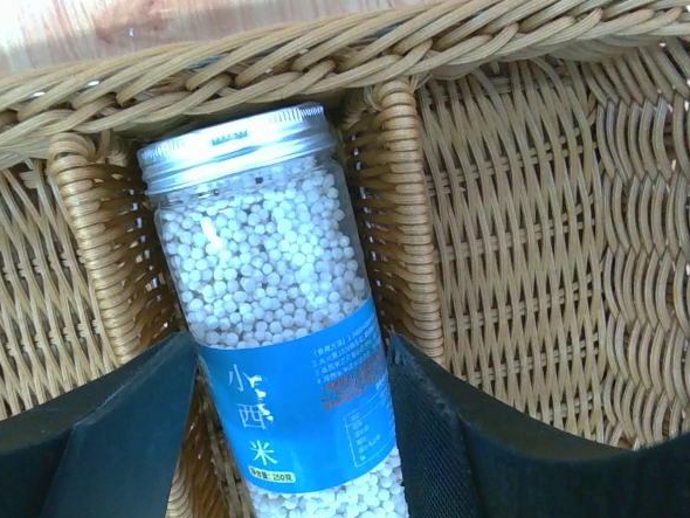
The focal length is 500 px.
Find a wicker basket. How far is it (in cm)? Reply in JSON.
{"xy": [553, 123], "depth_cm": 18.6}
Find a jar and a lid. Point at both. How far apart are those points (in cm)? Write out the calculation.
Jar: pixel (243, 180), depth ≈ 13.1 cm
Lid: pixel (264, 139), depth ≈ 12.9 cm
Difference in the image plane ≈ 1.2 cm
Depth difference = 13.1 − 12.9 = 0.2 cm
Total distance = √(difference in the image plane² + depth difference²) = √(1.2² + 0.2²) = 1.2 cm
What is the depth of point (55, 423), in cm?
8.0
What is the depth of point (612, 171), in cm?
18.5
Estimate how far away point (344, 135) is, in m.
0.162
